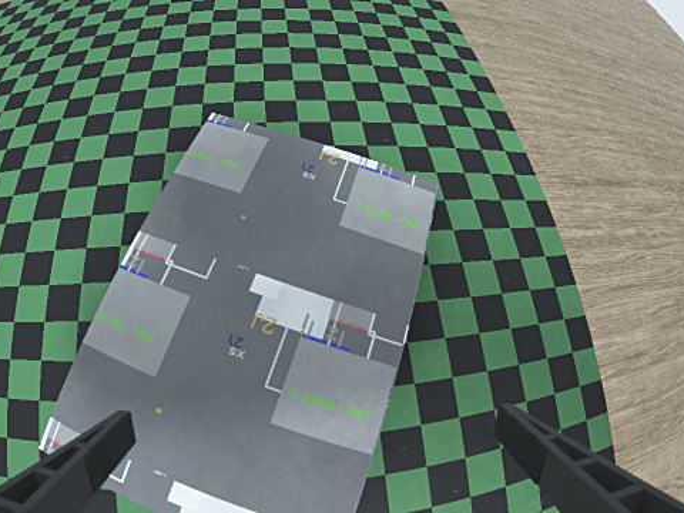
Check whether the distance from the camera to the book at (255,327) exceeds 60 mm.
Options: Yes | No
Yes
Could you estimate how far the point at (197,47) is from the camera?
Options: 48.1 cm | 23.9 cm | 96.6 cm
23.9 cm
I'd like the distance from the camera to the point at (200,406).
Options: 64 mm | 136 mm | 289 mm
136 mm
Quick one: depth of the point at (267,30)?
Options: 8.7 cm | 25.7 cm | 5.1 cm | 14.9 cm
25.7 cm
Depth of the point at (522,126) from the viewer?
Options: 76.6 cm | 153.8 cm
153.8 cm
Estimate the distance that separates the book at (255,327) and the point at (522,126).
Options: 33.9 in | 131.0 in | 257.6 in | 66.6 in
66.6 in
